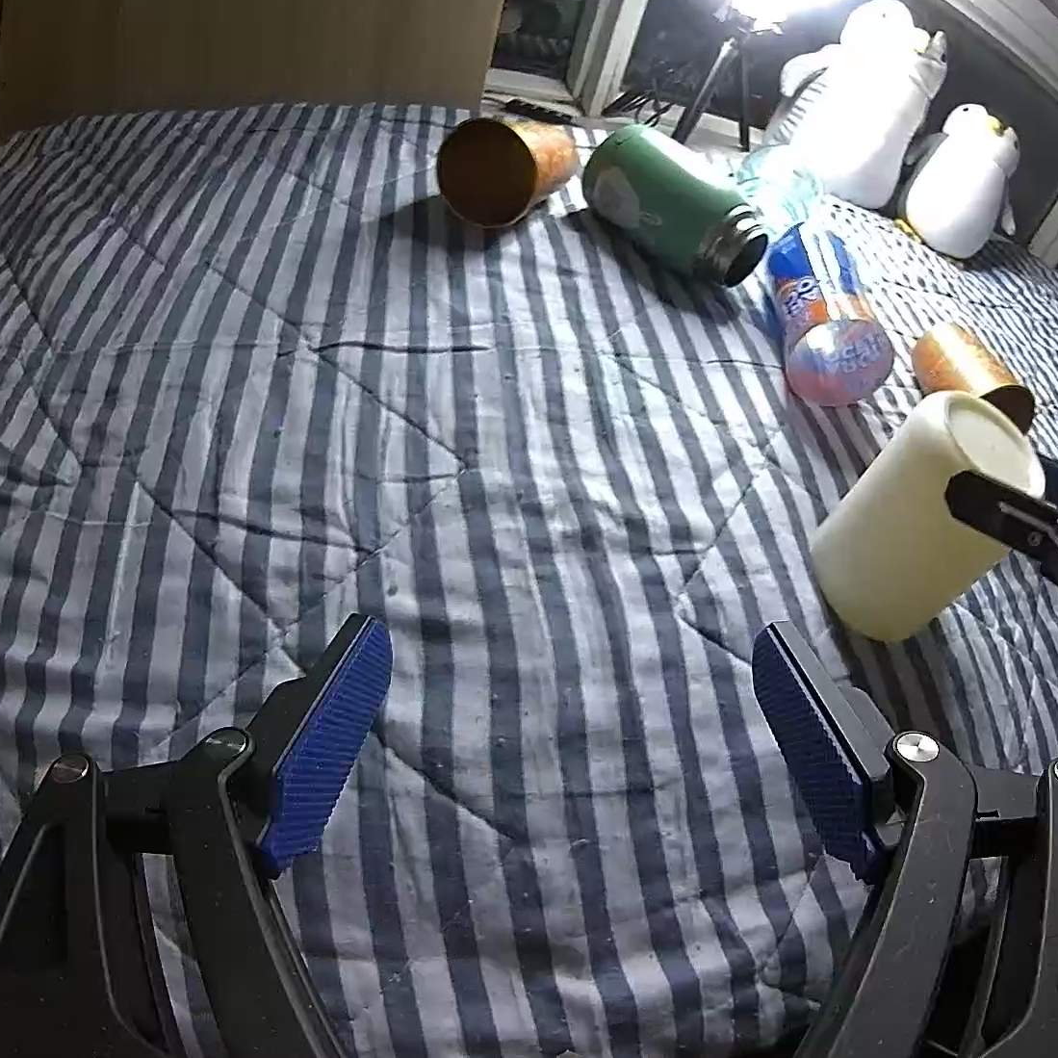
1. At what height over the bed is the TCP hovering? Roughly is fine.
I'd estimate 79 mm.
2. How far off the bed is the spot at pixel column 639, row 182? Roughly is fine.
It's 47 mm up.
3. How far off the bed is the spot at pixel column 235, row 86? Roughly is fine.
It's 23 mm up.
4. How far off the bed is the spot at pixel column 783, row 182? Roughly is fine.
Its height is 56 mm.
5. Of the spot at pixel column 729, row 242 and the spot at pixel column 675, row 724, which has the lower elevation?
It's the spot at pixel column 675, row 724.
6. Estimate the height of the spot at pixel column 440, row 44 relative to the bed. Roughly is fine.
It's 68 mm up.
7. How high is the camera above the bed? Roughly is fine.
It's 199 mm up.
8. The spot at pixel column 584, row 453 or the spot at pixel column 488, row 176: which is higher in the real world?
It's the spot at pixel column 488, row 176.
